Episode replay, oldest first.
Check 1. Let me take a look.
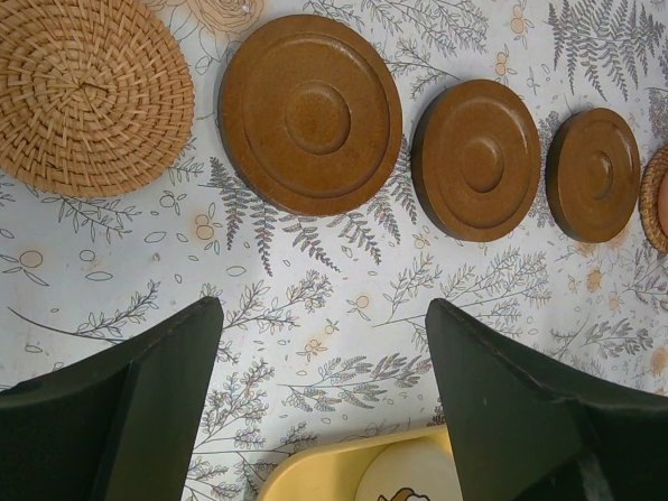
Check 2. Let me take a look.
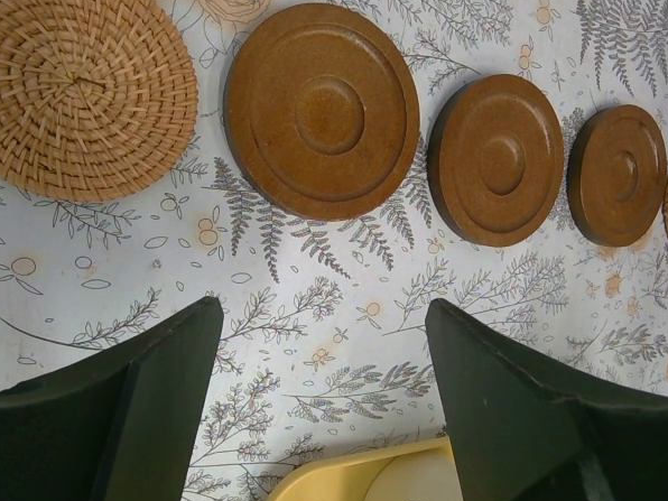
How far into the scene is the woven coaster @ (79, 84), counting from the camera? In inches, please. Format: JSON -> {"estimate_in": 7.0}
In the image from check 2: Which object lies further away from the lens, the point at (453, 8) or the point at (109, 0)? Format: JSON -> {"estimate": "point at (453, 8)"}
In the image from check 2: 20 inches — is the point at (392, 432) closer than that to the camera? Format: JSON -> {"estimate": true}
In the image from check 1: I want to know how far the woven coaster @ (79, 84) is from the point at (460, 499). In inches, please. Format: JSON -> {"estimate_in": 11.1}
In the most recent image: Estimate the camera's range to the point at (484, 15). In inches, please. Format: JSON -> {"estimate_in": 10.8}
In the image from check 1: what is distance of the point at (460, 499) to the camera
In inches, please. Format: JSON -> {"estimate_in": 9.2}
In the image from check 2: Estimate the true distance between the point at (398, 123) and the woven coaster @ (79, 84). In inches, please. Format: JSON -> {"estimate_in": 6.1}
